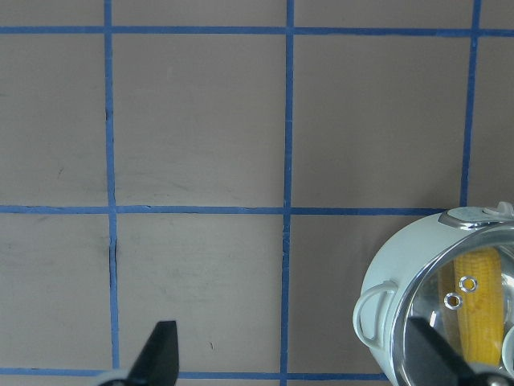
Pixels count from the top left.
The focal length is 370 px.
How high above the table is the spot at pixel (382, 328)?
It's 11.6cm up.
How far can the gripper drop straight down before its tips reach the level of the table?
The tips are 35.2cm up.
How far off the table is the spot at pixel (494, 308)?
Its height is 9.4cm.
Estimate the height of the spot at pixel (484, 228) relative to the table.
Its height is 11.4cm.
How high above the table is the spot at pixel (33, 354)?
It's 0.0cm up.
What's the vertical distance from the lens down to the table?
The camera is at 50.6cm.
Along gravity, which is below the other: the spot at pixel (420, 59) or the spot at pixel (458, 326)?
It's the spot at pixel (420, 59).
